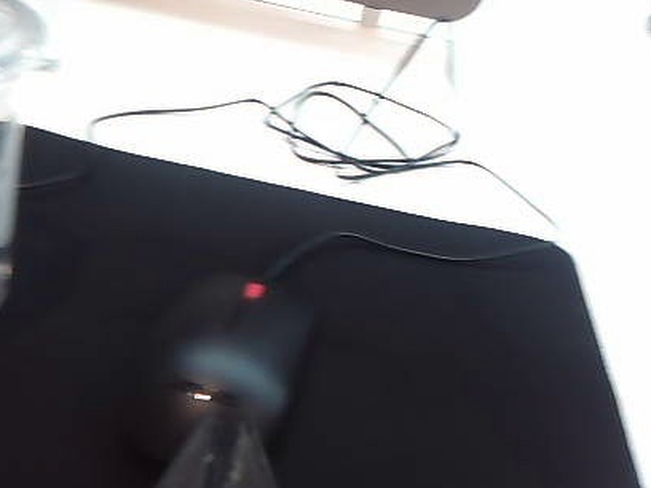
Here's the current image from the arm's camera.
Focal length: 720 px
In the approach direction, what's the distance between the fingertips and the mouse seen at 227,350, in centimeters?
13.2 centimeters.
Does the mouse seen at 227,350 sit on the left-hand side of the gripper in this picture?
Yes.
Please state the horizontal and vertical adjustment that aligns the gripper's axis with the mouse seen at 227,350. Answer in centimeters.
2.0 centimeters to the left / 12.0 centimeters down.
